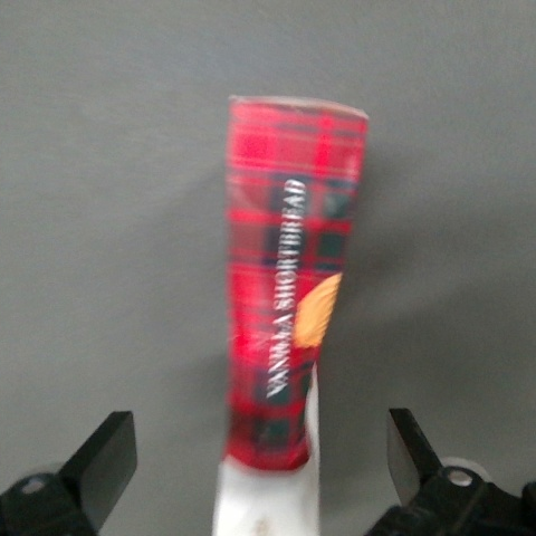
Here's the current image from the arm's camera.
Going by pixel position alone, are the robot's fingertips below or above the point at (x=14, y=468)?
above
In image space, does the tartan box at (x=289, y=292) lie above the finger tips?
yes
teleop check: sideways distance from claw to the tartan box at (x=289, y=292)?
right by 1.2cm
